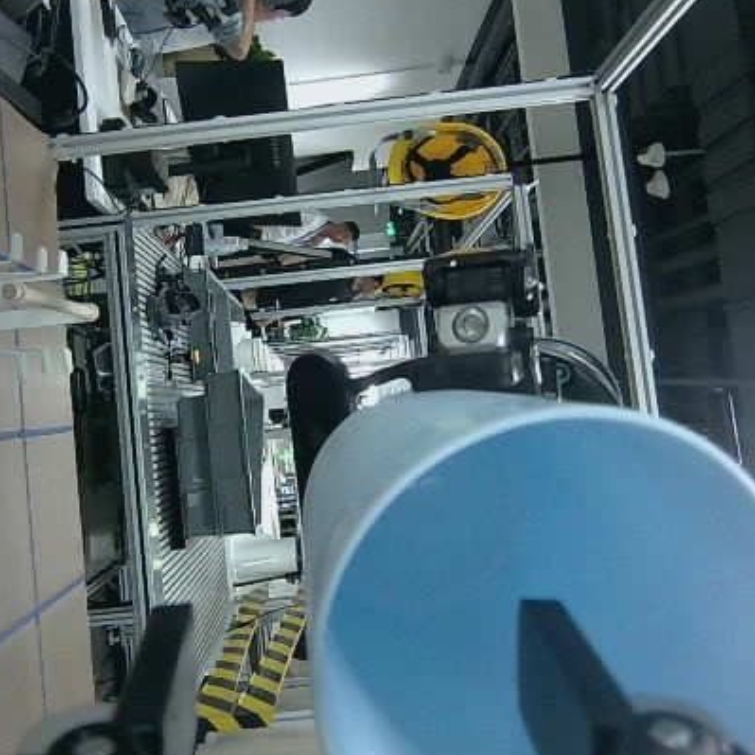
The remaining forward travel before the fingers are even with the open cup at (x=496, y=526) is 2.5 in.
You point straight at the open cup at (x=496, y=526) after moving 1.6 in to the right and 0.0 in up.
